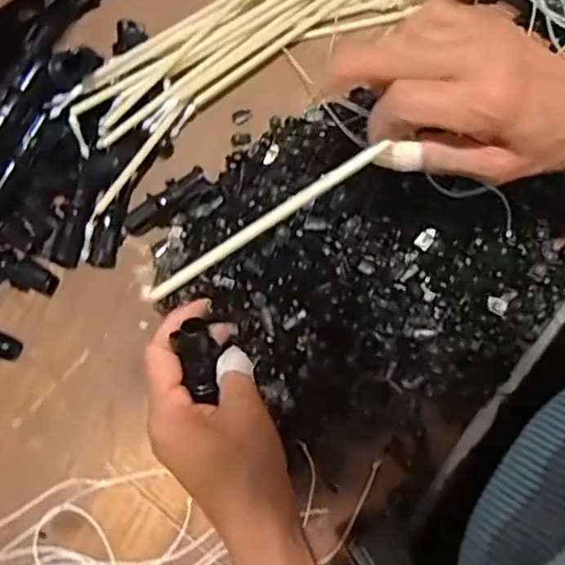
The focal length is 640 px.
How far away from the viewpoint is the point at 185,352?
36.3 cm

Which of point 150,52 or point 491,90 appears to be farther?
point 150,52

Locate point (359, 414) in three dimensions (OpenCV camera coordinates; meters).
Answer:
(0.051, 0.086, 0.433)

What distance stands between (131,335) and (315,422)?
0.465 ft

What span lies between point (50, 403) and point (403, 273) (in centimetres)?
25.7

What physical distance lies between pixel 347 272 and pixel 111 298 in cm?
17.2

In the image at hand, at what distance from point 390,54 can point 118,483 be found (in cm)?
31.6

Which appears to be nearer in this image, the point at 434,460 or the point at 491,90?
the point at 491,90

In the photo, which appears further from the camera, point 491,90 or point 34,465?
point 34,465

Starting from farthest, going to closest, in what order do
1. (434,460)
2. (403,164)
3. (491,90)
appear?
(434,460) > (403,164) > (491,90)

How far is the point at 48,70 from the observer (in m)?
0.43

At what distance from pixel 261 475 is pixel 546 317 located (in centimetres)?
23.0

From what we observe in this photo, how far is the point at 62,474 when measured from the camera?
43.3 cm

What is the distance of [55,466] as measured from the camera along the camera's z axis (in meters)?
0.43

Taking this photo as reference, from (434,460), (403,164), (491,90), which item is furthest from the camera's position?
(434,460)

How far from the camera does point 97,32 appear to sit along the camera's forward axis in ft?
1.68

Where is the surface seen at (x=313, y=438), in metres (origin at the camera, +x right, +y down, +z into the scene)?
(0.020, 0.101, 0.429)

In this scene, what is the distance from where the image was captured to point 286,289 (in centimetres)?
43.5

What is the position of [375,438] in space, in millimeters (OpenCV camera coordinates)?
(61, 101, 431)

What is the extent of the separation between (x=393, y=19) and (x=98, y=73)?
23.3cm

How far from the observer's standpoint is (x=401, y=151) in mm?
321

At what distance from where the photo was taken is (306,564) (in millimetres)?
327

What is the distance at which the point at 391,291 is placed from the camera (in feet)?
1.43
